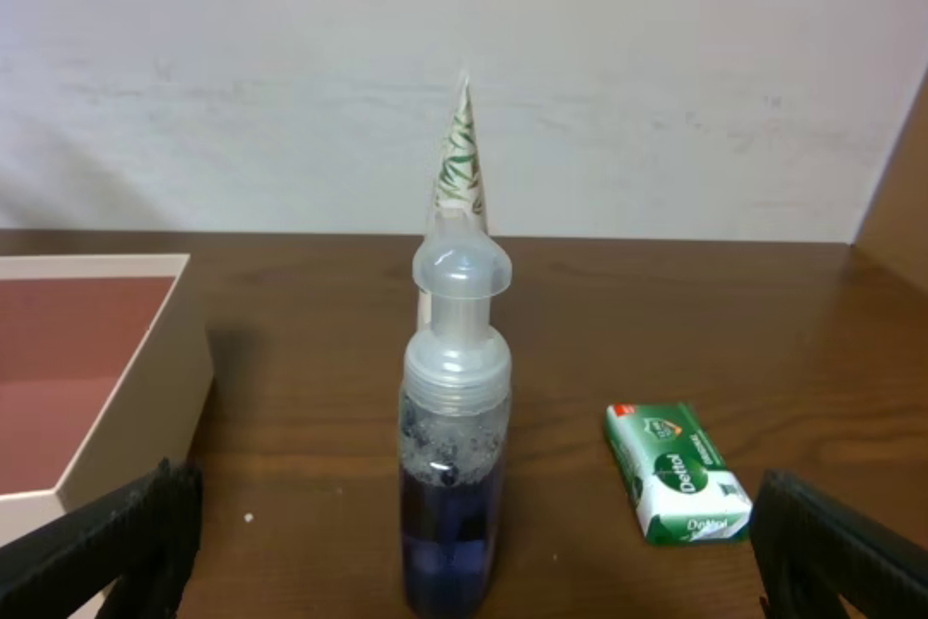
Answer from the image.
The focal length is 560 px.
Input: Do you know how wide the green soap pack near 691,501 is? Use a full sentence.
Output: Measured across, the green soap pack near 691,501 comes to 5 centimetres.
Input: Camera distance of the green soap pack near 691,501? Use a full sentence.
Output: From the lens, the green soap pack near 691,501 is about 28 centimetres away.
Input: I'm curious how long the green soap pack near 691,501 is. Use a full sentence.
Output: The true length of the green soap pack near 691,501, not its pixel size, is 8 centimetres.
